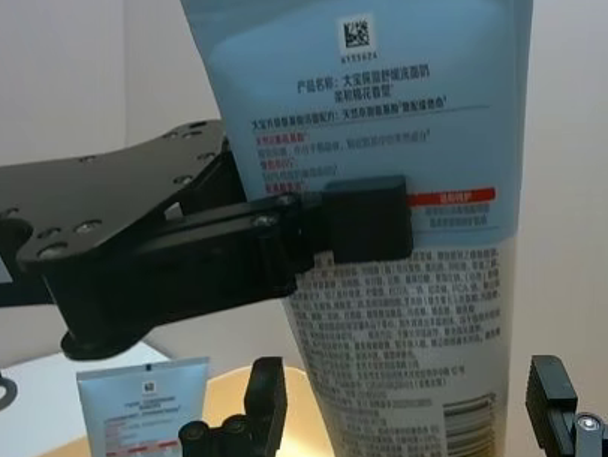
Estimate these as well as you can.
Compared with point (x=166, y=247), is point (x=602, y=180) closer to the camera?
No.
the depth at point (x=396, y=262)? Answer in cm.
Around 13.9cm.
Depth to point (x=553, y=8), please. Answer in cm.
About 36.1cm from the camera.
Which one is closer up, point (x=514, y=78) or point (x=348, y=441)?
It's point (x=514, y=78).
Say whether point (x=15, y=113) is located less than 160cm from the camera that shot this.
Yes.
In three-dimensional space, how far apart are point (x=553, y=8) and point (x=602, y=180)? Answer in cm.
About 11.3cm apart.
